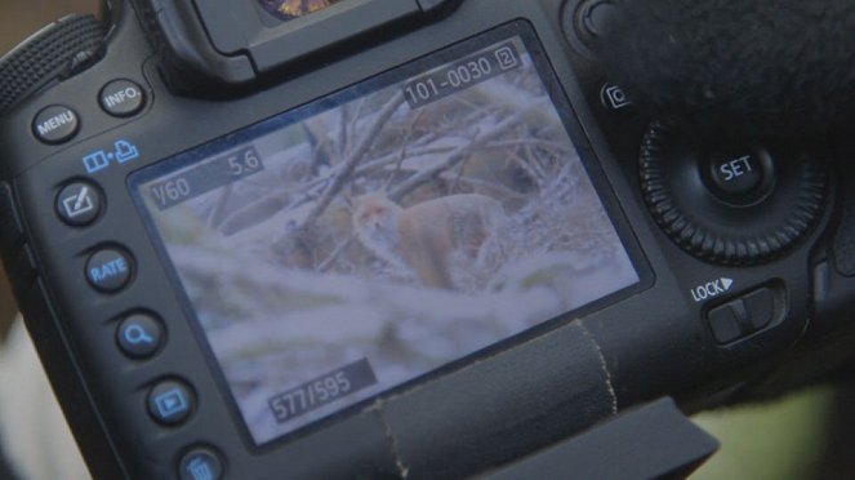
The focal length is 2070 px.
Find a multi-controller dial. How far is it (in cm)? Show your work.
Position in the image: (730, 194)
Edge pixels: (641, 173), (818, 214)
Apparent size = √((818 - 641)² + (214 - 173)²) = 182 px
True size ≈ 3.0 cm
Depth = focal length · true size / apparent size = 2070 · 3.0 / 182 = 34.1 cm
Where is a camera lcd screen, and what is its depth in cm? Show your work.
Position in the image: (386, 231)
Edge pixels: (188, 305), (579, 158)
Apparent size = √((579 - 188)² + (305 - 158)²) = 418 px
True size ≈ 6.7 cm
Depth = focal length · true size / apparent size = 2070 · 6.7 / 418 = 33.2 cm
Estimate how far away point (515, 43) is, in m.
0.34
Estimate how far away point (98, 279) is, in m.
0.33
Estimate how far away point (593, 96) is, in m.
0.34
